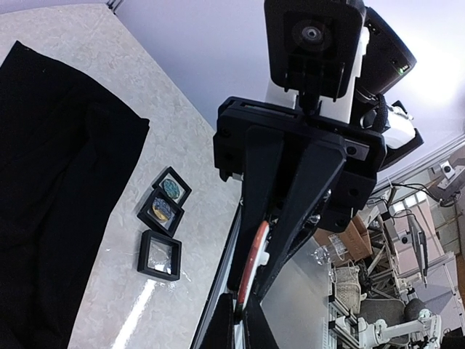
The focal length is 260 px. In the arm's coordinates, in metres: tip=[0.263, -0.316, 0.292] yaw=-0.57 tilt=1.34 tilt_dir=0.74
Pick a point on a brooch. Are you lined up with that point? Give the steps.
Brooch: at (252, 260)
Spot straight below the gripper: (66, 324)
Error right in the image ~ -0.007 m (measured in the arm's xy plane; from this camera angle, the point appears right of the landing spot)
Error up in the image ~ 0.013 m
Image right, in the arm's axes = (cos(yaw), sin(yaw)) = (cos(-0.57), sin(-0.57)) = (0.842, -0.540)
Image up, in the arm's axes = (-sin(yaw), cos(yaw)) = (0.540, 0.842)
Move = error right * image right + error up * image up = -0.007 * (0.842, -0.540) + 0.013 * (0.540, 0.842) = (0.001, 0.015) m
Target = tip + move = (0.263, -0.316) + (0.001, 0.015) = (0.264, -0.301) m
Length of the move = sqrt(0.001**2 + 0.015**2) = 0.015 m
Lined up (within 0.02 m)? 0.015 < 0.02, so yes
